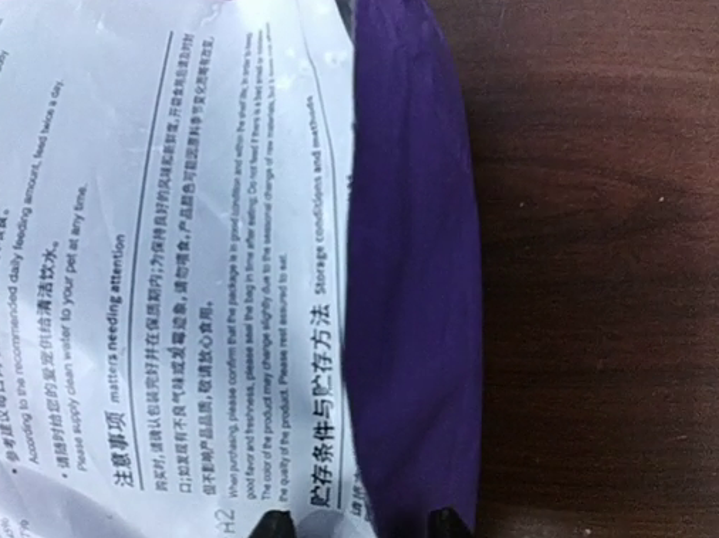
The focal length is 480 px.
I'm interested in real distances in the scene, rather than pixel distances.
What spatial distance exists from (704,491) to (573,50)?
15.6 centimetres

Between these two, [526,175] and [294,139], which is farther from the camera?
[526,175]

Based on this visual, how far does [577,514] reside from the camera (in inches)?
5.09

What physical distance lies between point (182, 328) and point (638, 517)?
144 millimetres

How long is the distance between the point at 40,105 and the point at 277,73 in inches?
2.11

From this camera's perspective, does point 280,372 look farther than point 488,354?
No

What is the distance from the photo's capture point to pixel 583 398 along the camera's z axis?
135 mm

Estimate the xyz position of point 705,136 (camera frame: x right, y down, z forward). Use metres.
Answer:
(0.115, -0.044, 0.128)

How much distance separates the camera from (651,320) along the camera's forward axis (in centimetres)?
13.0

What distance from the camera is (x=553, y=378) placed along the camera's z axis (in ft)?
0.459

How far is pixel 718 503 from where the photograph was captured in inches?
4.36

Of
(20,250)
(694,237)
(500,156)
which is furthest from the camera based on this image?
(500,156)

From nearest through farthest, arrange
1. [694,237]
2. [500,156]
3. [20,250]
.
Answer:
1. [20,250]
2. [694,237]
3. [500,156]

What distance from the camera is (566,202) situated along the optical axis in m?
0.145

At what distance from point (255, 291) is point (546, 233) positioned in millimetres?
99

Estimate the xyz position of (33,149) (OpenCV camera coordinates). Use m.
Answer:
(-0.068, -0.025, 0.083)

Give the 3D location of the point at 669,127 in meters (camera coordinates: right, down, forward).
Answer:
(0.104, -0.047, 0.133)

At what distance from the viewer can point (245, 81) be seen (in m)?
0.097

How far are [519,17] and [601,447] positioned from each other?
15.4 centimetres

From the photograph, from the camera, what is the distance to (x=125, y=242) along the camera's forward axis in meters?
0.086

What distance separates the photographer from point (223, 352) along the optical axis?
3.39 inches

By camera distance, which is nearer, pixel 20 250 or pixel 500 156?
pixel 20 250

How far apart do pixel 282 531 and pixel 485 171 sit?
12.6 cm
